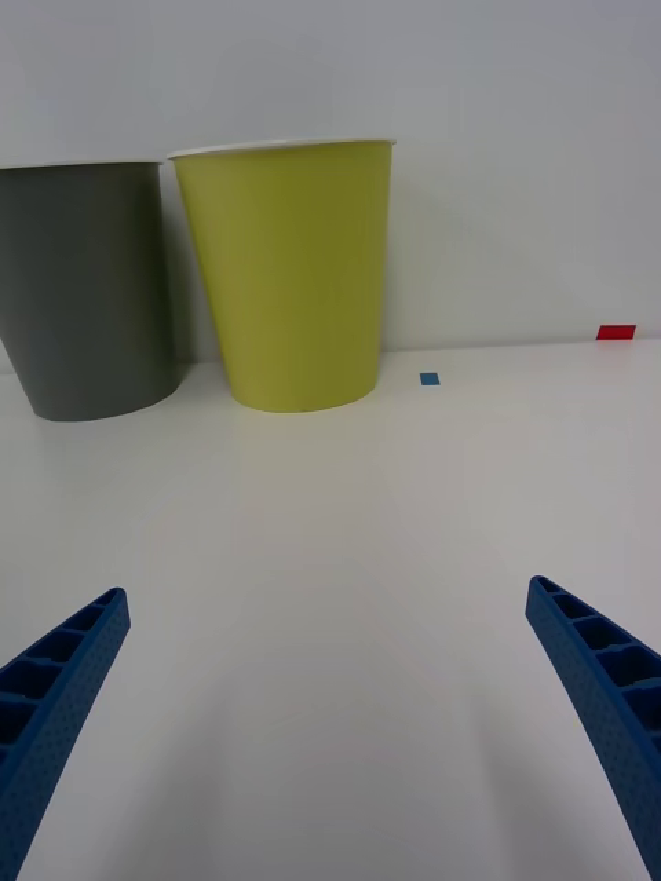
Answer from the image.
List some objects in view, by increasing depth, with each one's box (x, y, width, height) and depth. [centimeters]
1. yellow-green paper cup: [169, 139, 223, 273], 44.3 cm
2. dark gray paper cup: [0, 162, 178, 259], 49.9 cm

